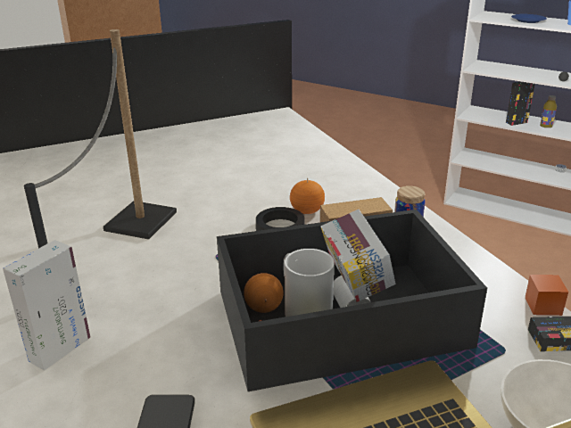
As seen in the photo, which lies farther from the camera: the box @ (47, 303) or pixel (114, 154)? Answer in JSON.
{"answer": "pixel (114, 154)"}
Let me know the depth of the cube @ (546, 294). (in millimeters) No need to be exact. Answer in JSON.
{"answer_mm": 1065}
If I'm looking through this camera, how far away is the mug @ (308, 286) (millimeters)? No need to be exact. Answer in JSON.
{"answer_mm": 1008}
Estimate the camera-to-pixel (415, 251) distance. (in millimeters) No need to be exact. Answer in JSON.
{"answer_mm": 1174}
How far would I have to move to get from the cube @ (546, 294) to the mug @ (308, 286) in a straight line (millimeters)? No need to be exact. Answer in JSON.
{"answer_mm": 416}
